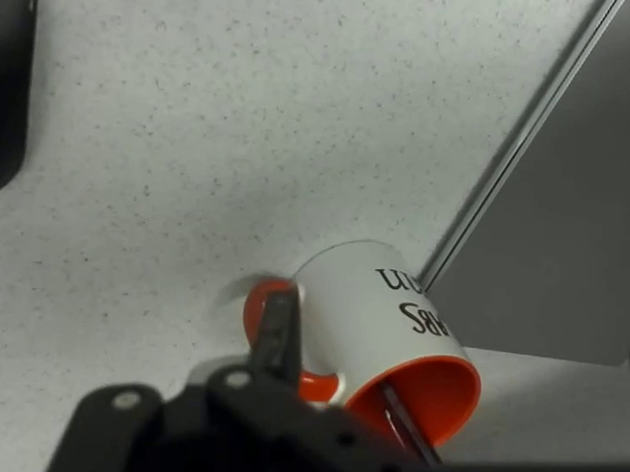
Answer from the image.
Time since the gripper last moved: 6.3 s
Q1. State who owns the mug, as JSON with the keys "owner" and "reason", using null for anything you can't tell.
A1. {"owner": null, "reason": "The photo can't show who owns the mug."}

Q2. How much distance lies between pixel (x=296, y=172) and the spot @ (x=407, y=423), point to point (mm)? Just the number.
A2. 149

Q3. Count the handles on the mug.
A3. The mug has one handle.

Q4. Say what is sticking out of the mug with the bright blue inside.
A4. The inside of the mug is orange-red, not blue, and a thin, dark stick-like object is in it.

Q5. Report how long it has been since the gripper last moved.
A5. It has been 6.3 s since the gripper last moved.

